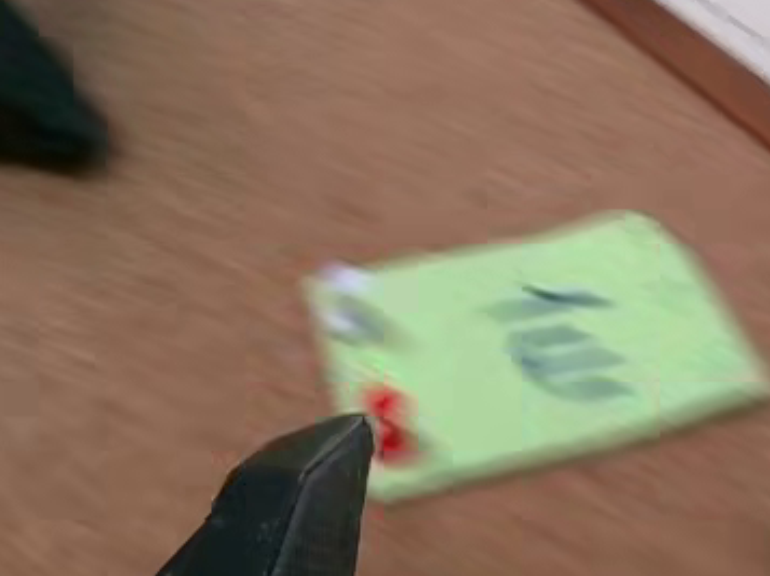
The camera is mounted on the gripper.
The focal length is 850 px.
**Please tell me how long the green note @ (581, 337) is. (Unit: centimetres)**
About 8.1 cm.

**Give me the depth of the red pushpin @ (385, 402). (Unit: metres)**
It's roughly 0.156 m from the lens.

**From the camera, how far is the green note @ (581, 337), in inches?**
6.7 in or so.

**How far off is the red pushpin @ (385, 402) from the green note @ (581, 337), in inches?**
Just about 1.6 in.

